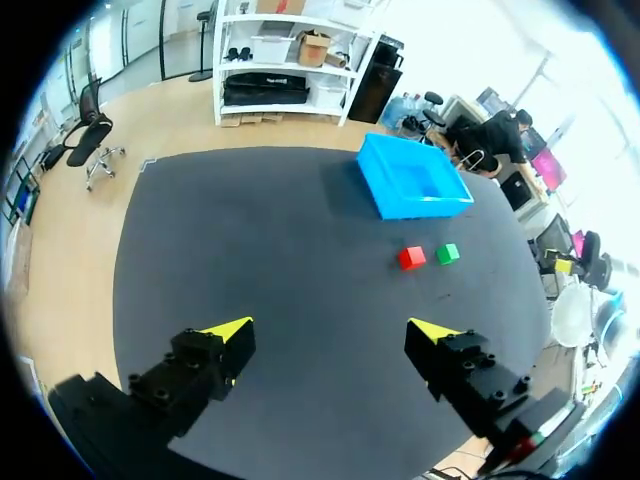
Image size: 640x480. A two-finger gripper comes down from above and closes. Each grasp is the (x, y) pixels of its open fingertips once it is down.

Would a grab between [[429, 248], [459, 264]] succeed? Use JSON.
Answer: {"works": true}

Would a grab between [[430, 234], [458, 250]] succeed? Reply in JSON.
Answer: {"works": false, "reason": "misses"}

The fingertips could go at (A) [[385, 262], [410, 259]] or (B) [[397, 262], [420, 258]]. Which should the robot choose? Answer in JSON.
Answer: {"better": "B", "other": "finger_hits_object"}

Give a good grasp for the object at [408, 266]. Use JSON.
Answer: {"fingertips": [[403, 242], [417, 279]]}

